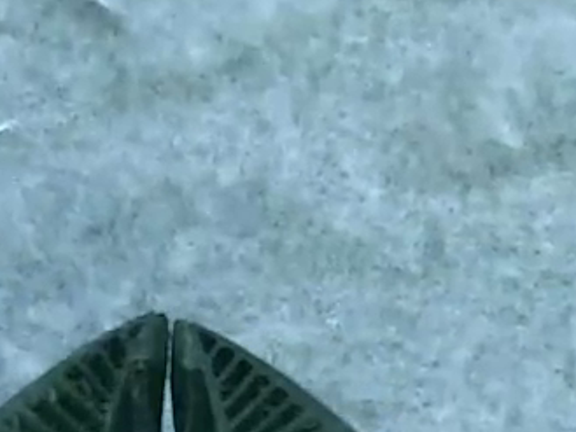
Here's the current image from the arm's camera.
Q: What is the depth value of the spot at (228,39)? Reply in plain English.
A: About 14.1 centimeters from the camera.
Q: Camera distance of the spot at (569,146)? Reply in plain English.
A: Maybe 14.2 centimeters.
Q: What depth does the camera see the spot at (363,23) at? Reply in plain English.
A: Roughly 14.3 centimeters from the viewpoint.
Q: At what distance from the camera does the spot at (125,212) appear? Reply in plain English.
A: Maybe 13.6 centimeters.
Q: Estimate depth: the spot at (463,123). Reply in plain English.
A: Maybe 14.2 centimeters.
Q: I want to know how far the spot at (112,294) is from the camera. Reply in plain English.
A: Somewhere near 13.4 centimeters.
Q: Looking at this photo, what's the depth of the spot at (97,203)? Reply in plain English.
A: 13.5 centimeters or so.
